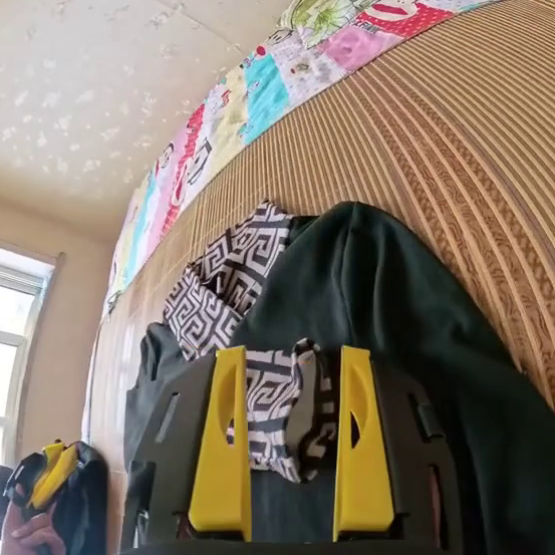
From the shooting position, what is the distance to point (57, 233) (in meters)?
1.252

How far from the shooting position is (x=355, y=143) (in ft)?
0.764

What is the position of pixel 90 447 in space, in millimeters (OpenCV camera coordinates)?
(-433, 349, 468)

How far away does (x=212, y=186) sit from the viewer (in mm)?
427

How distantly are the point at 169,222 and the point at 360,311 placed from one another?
49.5 centimetres

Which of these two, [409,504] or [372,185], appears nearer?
[409,504]

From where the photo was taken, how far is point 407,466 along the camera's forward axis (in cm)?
5.7

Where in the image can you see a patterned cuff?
[279, 408]

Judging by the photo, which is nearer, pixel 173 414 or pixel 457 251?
pixel 173 414

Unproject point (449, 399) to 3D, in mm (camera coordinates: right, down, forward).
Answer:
(77, 49, 101)

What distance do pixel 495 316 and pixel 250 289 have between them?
0.178m

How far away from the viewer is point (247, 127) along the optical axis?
439 mm

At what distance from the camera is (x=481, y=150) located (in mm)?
146

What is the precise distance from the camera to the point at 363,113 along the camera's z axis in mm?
245

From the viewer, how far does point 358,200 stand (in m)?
0.205

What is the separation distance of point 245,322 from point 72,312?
1371mm

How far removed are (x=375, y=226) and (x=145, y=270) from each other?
0.510 metres

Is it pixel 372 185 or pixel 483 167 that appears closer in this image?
pixel 483 167

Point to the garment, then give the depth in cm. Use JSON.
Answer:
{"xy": [408, 347], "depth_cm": 12.6}
